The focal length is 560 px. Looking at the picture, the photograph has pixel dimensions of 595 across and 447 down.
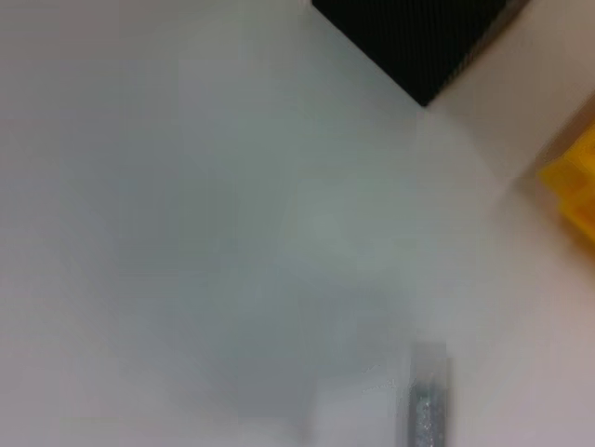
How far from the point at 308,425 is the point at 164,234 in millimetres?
96

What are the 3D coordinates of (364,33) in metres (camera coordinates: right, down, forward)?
(0.026, -0.082, 0.244)

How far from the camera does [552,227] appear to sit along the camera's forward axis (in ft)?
0.818

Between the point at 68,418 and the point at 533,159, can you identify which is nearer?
the point at 68,418

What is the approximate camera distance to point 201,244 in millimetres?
233

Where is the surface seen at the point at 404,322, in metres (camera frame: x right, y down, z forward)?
(0.042, 0.041, 0.235)

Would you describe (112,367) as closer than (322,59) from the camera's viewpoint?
Yes

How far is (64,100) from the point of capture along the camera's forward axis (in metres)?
0.240

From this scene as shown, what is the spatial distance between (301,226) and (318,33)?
0.090m

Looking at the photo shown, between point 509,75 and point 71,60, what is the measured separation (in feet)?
0.642

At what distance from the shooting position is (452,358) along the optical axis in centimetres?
23.3

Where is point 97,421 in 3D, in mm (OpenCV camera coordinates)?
(-78, 74, 216)

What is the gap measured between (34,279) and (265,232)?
3.64 inches

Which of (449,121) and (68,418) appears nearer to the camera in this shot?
(68,418)

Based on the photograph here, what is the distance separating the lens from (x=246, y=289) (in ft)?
0.758

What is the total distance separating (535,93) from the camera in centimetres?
26.2

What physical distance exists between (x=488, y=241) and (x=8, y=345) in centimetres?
19.9

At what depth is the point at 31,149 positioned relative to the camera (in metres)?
0.234

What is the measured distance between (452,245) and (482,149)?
1.84 inches

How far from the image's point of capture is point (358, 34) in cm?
24.8

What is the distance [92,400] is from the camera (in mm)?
217
